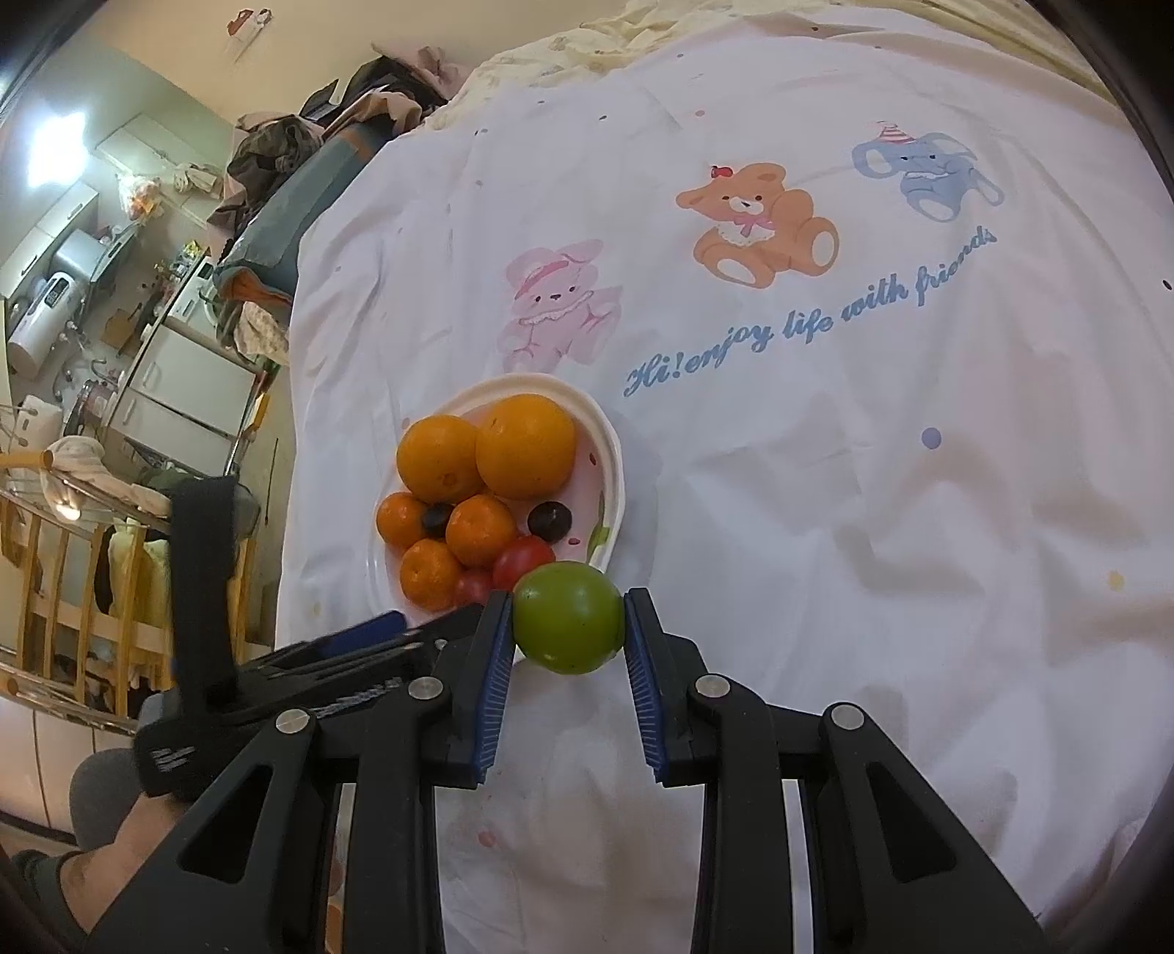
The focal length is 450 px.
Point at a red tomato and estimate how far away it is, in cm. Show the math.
Pixel: (523, 555)
Edges: (492, 579), (546, 543)
Apparent size = √((546 - 492)² + (579 - 543)²) = 65 px
Real size ≈ 3.6 cm
Depth = focal length · real size / apparent size = 450 · 3.6 / 65 = 24.9 cm
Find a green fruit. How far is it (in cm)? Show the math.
Pixel: (569, 610)
Edges: (568, 561), (568, 674)
Apparent size = 674 - 561 = 113 px
Real size ≈ 3.0 cm
Depth = focal length · real size / apparent size = 450 · 3.0 / 113 = 11.9 cm
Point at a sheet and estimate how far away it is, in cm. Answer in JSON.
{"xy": [866, 276], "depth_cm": 20.6}
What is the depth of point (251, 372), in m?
2.201
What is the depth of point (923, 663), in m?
0.134
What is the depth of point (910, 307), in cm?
18.6
